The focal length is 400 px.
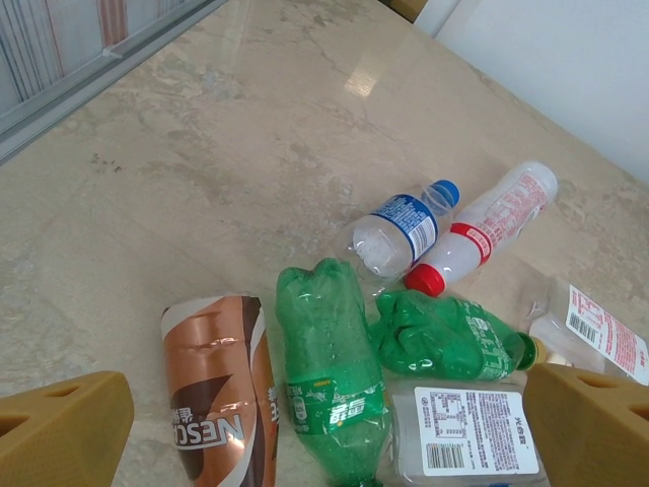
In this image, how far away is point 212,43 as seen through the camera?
0.40 meters

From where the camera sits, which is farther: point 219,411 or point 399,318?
point 399,318

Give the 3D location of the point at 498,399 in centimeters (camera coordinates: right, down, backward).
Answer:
(12.9, 11.4, -28.3)

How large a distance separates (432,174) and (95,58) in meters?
0.37

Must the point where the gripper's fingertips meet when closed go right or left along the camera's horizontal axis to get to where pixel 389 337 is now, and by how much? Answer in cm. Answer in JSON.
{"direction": "right", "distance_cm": 4.9}

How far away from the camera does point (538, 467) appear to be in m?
0.27

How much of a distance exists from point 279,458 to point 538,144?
520 millimetres

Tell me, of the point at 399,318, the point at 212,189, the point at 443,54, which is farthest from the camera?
the point at 443,54

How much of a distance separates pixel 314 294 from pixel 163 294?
0.11m

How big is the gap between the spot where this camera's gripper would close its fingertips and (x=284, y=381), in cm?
19.2

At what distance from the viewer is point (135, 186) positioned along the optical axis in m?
0.30

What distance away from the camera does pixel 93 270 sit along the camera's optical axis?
0.26 m

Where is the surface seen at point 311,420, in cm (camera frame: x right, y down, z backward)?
(-0.5, 10.4, -22.8)

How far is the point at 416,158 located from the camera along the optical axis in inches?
17.10

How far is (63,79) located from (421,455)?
0.43 metres

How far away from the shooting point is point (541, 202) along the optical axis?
0.39 metres

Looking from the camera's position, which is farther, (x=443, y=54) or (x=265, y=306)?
(x=443, y=54)

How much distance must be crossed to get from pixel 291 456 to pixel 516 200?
0.29 meters

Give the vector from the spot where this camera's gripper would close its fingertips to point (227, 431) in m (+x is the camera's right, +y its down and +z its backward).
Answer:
(-0.047, 0.062, -0.104)

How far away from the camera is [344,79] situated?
452 millimetres

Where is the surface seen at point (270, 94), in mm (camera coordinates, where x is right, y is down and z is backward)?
(-50, -147, -396)

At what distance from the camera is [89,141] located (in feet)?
0.99

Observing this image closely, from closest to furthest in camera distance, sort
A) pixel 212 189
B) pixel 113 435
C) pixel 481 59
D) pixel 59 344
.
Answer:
pixel 113 435
pixel 59 344
pixel 212 189
pixel 481 59

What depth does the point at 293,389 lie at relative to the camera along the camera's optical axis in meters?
0.24

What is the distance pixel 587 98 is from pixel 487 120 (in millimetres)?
185

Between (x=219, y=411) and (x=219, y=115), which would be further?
(x=219, y=115)

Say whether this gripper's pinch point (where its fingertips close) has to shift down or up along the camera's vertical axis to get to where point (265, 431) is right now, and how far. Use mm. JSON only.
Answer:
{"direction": "down", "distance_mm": 67}
